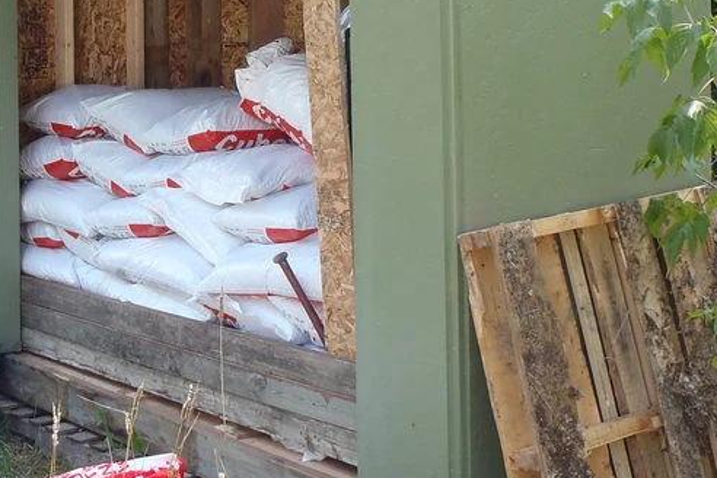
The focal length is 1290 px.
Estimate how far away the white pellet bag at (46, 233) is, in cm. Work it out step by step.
Opposite edges: (21, 225), (78, 237)
Physical span ≈ 24.2 cm
Span in pixels = sqrt((78 - 21)^2 + (237 - 225)^2) = 58 px
Distance = focal length * physical span / span in pixels = 1290 * 24.2 / 58 = 538.2 cm
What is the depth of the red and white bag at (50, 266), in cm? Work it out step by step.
Opposite edges: (21, 262), (76, 269)
Physical span ≈ 22.4 cm
Span in pixels = sqrt((76 - 21)^2 + (269 - 262)^2) = 55 px
Distance = focal length * physical span / span in pixels = 1290 * 22.4 / 55 = 525.4 cm
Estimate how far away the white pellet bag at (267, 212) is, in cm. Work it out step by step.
Opposite edges: (219, 225), (316, 196)
Physical span ≈ 32.9 cm
Span in pixels = sqrt((316 - 219)^2 + (225 - 196)^2) = 101 px
Distance = focal length * physical span / span in pixels = 1290 * 32.9 / 101 = 420.2 cm
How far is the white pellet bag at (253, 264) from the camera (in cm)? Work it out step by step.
Opposite edges: (200, 285), (322, 283)
Physical span ≈ 38.9 cm
Span in pixels = sqrt((322 - 200)^2 + (285 - 283)^2) = 122 px
Distance = focal length * physical span / span in pixels = 1290 * 38.9 / 122 = 411.3 cm
